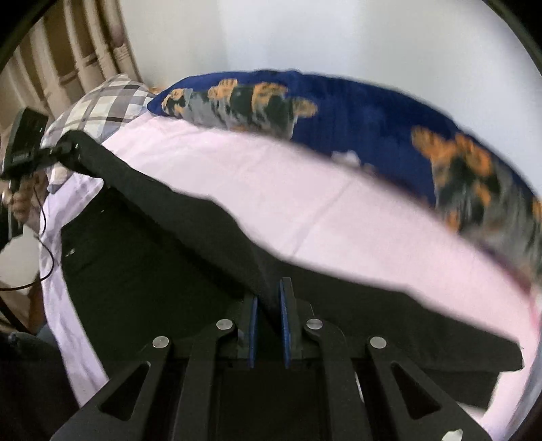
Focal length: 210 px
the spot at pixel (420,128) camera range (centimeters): 18
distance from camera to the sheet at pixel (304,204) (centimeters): 27
